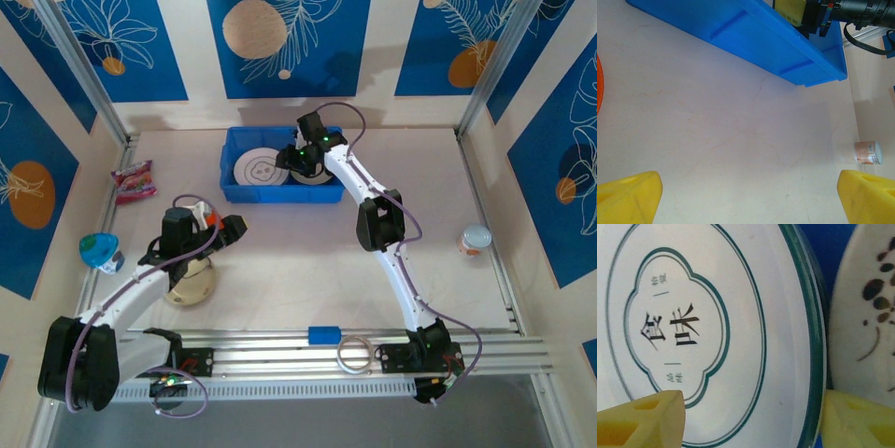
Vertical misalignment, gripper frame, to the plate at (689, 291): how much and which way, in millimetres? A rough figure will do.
up 15
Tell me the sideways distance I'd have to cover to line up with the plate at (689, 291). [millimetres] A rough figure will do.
left 28
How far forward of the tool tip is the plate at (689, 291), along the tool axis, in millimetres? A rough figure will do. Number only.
52
